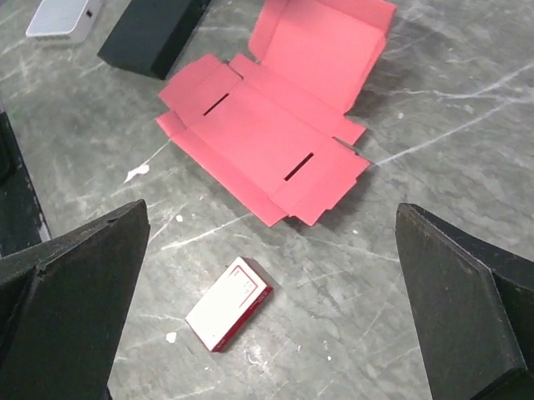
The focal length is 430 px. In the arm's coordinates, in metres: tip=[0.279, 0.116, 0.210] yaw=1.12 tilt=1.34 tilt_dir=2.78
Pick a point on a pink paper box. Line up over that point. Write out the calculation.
Pink paper box: at (255, 120)
Spot straight below the gripper: (378, 297)
Error right in the image ≈ -0.102 m
Error up in the image ≈ 0.169 m
Image right, in the arm's axes = (cos(yaw), sin(yaw)) = (cos(1.12), sin(1.12)) = (0.436, 0.900)
Image up, in the arm's axes = (-sin(yaw), cos(yaw)) = (-0.900, 0.436)
Move = error right × image right + error up × image up = -0.102 × (0.436, 0.900) + 0.169 × (-0.900, 0.436) = (-0.197, -0.018) m
New position = tip + move = (0.279, 0.116) + (-0.197, -0.018) = (0.082, 0.098) m
Distance to move = √((-0.197)² + (-0.018)²) = 0.198 m
Lined up to begin with (within 0.02 m)? 0.198 ≥ 0.02, so no
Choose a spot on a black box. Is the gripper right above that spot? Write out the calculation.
Black box: at (145, 44)
Spot straight below the gripper: (378, 297)
Error right in the image ≈ -0.238 m
Error up in the image ≈ 0.292 m
Image right, in the arm's axes = (cos(yaw), sin(yaw)) = (cos(1.12), sin(1.12)) = (0.436, 0.900)
Image up, in the arm's axes = (-sin(yaw), cos(yaw)) = (-0.900, 0.436)
Move = error right × image right + error up × image up = -0.238 × (0.436, 0.900) + 0.292 × (-0.900, 0.436) = (-0.367, -0.087) m
New position = tip + move = (0.279, 0.116) + (-0.367, -0.087) = (-0.088, 0.029) m
Distance to move = √((-0.367)² + (-0.087)²) = 0.377 m
Lined up (within 0.02 m)? 0.377 ≥ 0.02, so no
